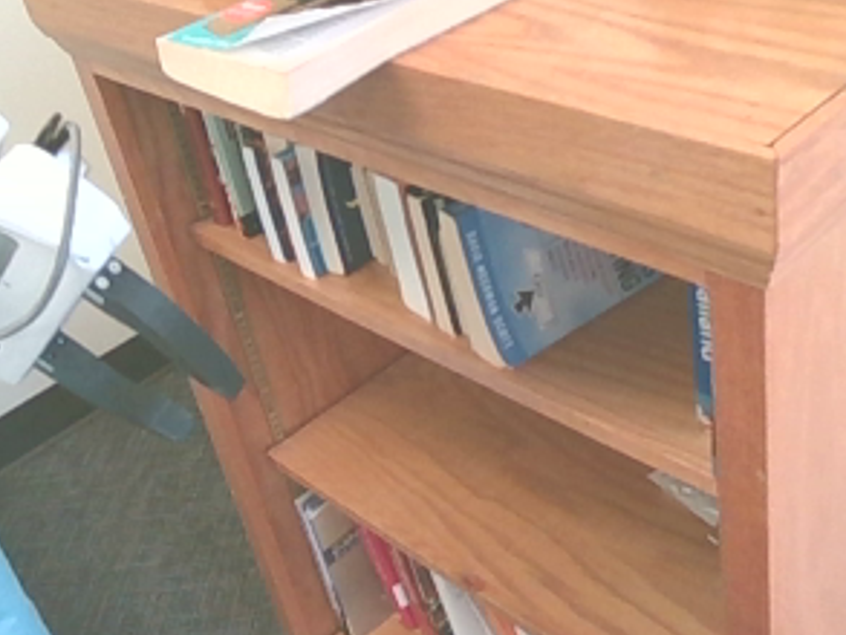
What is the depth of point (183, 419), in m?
0.704
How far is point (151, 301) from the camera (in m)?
0.617
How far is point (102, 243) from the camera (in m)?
0.573
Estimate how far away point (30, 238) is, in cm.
57.2
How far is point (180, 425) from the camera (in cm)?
70.2
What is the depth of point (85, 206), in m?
0.574
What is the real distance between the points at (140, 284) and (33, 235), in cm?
7.0
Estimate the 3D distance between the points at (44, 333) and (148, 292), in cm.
7.5
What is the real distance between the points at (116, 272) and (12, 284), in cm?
6.0
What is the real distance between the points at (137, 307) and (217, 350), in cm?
5.2
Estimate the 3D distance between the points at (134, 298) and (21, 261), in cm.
6.0
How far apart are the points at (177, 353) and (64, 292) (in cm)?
6.7
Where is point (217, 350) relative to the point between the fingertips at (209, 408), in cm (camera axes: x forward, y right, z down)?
-3.8, 1.4, -3.7
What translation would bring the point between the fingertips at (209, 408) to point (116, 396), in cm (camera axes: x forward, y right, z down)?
1.4, -5.9, -0.5
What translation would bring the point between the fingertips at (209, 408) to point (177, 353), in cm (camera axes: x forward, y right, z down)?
-5.5, -0.4, -3.7
